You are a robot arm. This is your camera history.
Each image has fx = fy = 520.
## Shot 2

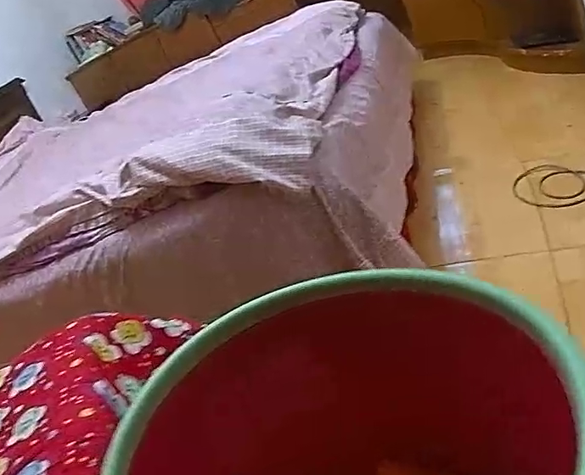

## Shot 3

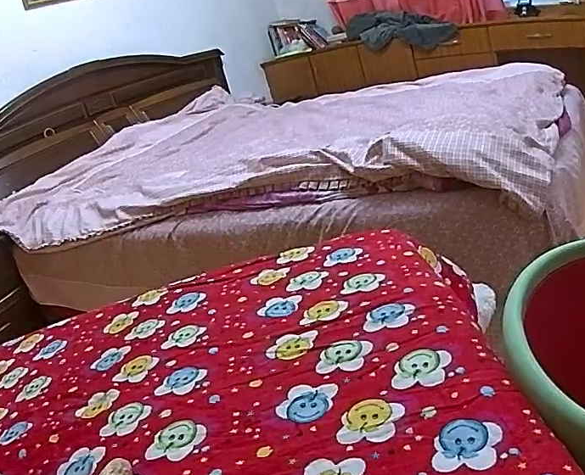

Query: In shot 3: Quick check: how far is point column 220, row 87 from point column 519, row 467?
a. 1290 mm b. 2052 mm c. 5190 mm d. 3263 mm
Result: d.
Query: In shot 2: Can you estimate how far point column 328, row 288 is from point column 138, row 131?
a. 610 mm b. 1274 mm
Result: b.
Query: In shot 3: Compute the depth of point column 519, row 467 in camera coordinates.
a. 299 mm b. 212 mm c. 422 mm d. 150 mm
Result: b.
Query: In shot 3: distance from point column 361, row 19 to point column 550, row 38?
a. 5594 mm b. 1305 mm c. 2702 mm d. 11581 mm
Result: b.
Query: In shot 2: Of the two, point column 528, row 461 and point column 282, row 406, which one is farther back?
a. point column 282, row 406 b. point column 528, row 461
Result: a.
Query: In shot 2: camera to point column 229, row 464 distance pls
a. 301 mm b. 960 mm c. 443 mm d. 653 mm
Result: a.
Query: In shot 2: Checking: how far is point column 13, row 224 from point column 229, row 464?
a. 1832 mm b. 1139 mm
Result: b.
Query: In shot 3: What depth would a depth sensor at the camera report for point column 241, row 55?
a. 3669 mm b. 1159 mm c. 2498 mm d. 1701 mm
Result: a.
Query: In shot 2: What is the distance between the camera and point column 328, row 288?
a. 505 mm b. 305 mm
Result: b.
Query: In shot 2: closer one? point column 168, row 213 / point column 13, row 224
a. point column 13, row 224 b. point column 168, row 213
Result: b.
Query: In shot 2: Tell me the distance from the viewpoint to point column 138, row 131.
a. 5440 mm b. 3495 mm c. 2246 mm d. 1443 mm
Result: d.
